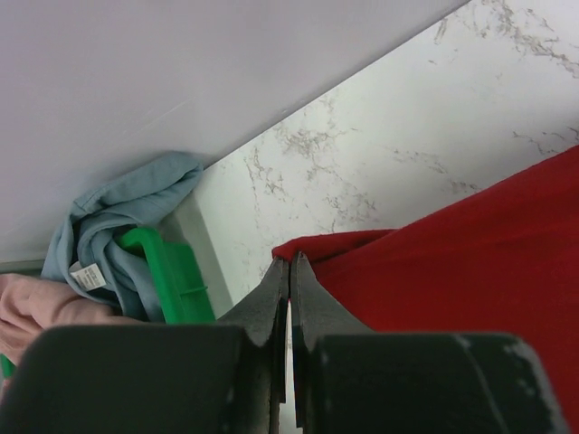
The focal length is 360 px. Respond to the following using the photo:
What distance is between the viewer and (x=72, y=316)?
279 millimetres

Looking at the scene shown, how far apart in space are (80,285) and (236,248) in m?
0.127

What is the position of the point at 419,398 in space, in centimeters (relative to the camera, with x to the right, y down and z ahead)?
(1.1, 1.5, 3.0)

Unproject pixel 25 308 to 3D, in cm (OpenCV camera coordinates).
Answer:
(-23.0, 7.7, 29.9)

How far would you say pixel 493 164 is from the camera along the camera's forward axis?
23.3 centimetres

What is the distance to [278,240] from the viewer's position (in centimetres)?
30.1

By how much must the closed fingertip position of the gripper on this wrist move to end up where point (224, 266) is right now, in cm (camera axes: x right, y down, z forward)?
(-6.2, 2.5, 17.4)

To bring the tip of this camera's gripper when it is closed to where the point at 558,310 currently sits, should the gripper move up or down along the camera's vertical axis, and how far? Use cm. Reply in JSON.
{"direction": "down", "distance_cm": 3.8}

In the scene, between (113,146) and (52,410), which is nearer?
(52,410)

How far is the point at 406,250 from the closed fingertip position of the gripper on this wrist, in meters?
0.116

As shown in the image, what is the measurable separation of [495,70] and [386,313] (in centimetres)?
17.9

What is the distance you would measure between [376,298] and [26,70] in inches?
9.28

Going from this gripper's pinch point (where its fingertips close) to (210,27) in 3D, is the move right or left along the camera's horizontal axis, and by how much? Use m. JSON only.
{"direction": "left", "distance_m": 0.043}

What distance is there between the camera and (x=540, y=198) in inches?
8.75

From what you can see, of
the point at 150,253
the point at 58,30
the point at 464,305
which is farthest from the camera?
the point at 150,253

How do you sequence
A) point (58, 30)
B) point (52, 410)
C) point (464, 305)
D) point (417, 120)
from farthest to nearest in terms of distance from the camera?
point (417, 120), point (464, 305), point (58, 30), point (52, 410)

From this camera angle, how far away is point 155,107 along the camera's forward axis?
23.0 cm

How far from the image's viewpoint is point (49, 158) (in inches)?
9.35

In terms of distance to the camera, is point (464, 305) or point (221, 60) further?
point (464, 305)

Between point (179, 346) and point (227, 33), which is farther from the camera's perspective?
point (227, 33)

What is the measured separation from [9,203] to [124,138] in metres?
0.111

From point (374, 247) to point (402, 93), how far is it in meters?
0.118

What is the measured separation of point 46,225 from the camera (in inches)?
12.80

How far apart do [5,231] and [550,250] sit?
422 millimetres

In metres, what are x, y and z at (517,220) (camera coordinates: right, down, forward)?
(0.143, 0.001, 0.226)

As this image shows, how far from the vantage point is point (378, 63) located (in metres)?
0.268

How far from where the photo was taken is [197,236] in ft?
1.110
